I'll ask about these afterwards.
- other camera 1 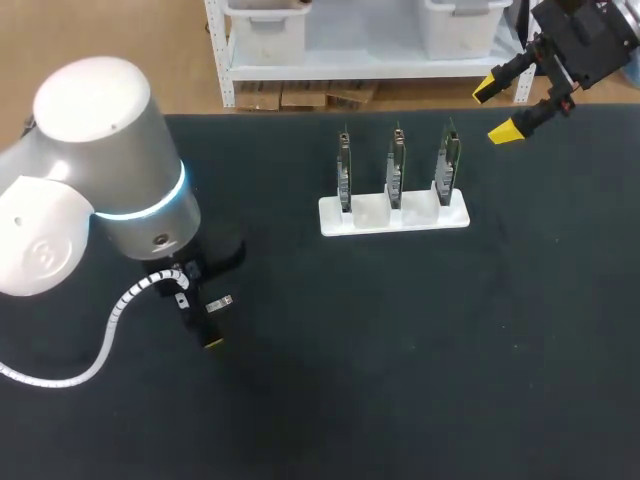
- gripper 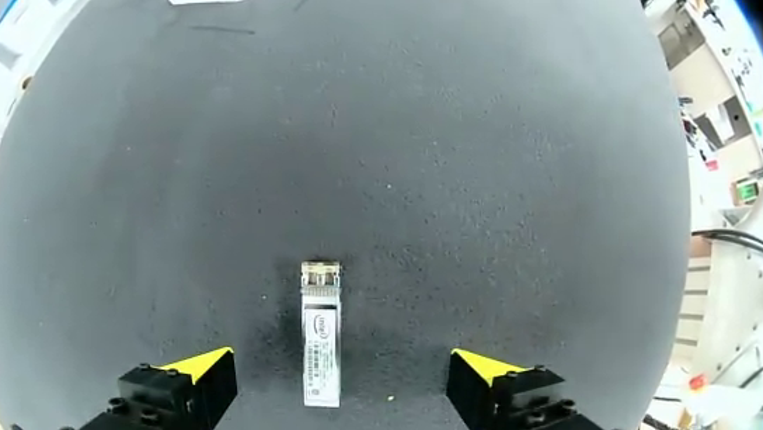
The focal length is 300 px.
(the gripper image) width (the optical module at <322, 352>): 1.4 cm
